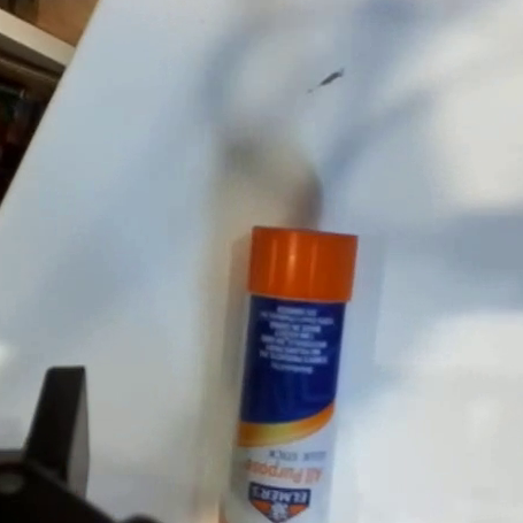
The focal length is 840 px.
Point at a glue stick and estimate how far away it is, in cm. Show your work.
Pixel: (300, 281)
Edges: (241, 406), (332, 416)
Span in pixels = √((332 − 241)² + (416 − 406)²) = 92 px
Actual span ≈ 2.3 cm
Distance from the camera = focal length × actual span ÷ span in pixels = 840 × 2.3 ÷ 92 = 21.0 cm
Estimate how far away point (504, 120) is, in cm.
23.1
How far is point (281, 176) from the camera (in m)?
0.23
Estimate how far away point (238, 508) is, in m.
0.22
